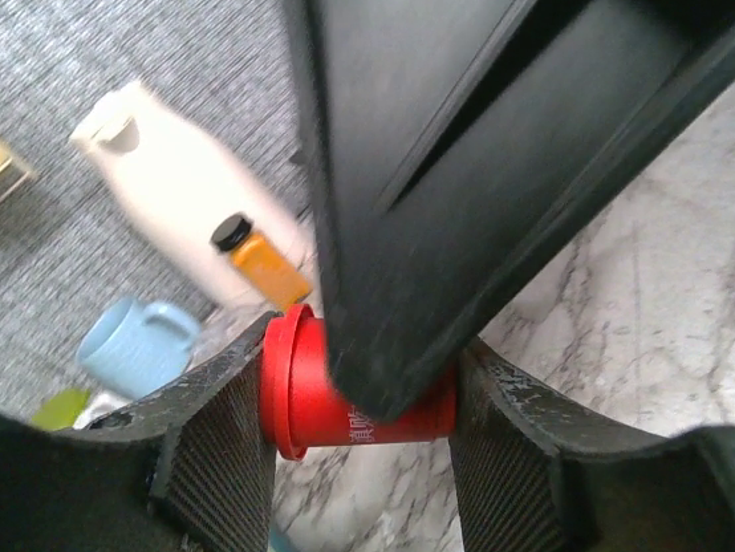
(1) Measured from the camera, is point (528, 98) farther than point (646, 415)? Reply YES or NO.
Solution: NO
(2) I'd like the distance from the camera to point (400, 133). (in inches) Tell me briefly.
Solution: Maybe 3.0 in.
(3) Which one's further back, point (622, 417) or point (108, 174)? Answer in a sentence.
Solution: The more distant is point (108, 174).
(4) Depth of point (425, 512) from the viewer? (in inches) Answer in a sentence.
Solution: It's about 12.1 in away.
